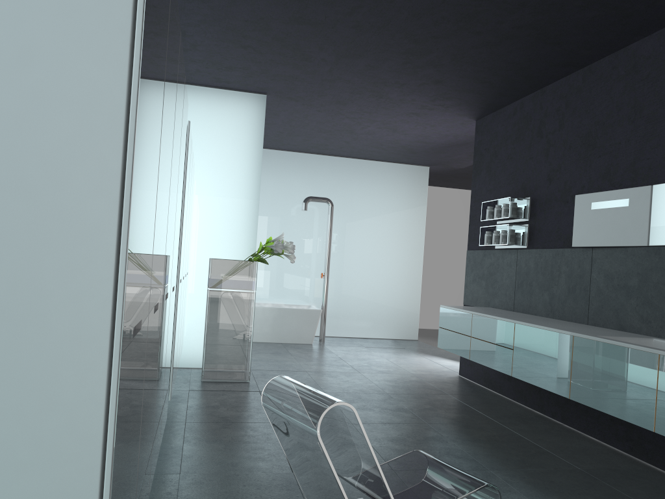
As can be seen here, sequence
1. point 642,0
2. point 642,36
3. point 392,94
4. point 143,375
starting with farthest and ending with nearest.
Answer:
point 392,94 > point 642,36 > point 642,0 > point 143,375

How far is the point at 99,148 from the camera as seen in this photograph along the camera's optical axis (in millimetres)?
1348

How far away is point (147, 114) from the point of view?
61.6 inches

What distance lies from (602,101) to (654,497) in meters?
3.72

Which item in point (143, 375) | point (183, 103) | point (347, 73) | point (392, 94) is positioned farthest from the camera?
point (392, 94)

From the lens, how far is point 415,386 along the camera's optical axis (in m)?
7.54

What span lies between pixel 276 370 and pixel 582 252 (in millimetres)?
4240

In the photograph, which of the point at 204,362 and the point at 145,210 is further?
the point at 204,362

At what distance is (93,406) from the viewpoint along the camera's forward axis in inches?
53.2

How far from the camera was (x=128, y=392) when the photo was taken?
159 cm

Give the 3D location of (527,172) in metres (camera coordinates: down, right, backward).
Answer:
(-1.10, 2.40, -7.08)

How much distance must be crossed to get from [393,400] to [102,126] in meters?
5.76

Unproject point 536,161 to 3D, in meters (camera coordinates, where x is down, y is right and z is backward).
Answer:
(-1.21, 2.44, -6.91)

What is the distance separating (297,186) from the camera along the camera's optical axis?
38.9ft

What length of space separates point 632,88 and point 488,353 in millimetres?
2966

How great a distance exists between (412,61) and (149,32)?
17.1ft

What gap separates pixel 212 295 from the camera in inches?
275

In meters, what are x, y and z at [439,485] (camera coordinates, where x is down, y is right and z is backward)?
(1.27, 0.61, -3.28)

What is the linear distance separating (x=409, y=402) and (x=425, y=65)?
149 inches

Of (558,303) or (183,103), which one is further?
(558,303)

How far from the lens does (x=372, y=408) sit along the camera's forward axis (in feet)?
20.3

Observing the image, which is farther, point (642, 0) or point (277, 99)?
point (277, 99)

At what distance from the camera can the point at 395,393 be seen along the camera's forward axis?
7.02 metres
